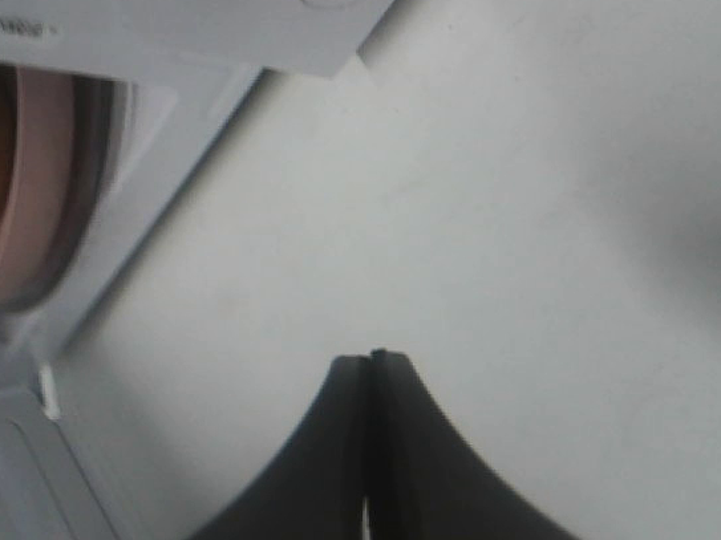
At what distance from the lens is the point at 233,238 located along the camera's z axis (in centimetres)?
32.2

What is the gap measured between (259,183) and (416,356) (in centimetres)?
11.6

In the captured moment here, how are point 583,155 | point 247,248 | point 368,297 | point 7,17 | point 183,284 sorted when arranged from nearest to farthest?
1. point 7,17
2. point 583,155
3. point 368,297
4. point 247,248
5. point 183,284

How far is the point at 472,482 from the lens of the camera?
0.078 m

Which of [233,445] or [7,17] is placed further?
[233,445]

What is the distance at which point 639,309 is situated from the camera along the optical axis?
0.617 feet

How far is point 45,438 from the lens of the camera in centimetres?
43.8

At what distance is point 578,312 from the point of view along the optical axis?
20.1 cm

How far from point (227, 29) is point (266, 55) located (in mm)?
21

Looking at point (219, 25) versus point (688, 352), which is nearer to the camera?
point (688, 352)

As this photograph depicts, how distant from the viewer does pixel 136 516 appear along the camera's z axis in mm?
391

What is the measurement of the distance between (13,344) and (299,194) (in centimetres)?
22.9

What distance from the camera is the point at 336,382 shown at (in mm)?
104

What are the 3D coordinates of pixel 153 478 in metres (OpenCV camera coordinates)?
(-0.114, 0.114, 0.377)

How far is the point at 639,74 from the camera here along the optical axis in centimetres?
18.5

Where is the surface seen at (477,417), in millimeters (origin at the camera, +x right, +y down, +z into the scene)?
(39, 50, 228)

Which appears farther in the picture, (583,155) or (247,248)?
(247,248)

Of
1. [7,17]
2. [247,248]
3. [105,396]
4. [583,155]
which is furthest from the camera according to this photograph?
[105,396]

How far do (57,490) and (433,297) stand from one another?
11.91 inches

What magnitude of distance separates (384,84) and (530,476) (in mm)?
148

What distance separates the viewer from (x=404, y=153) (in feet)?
0.806

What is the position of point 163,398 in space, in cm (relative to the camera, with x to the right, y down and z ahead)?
(-10.7, 7.0, 36.7)
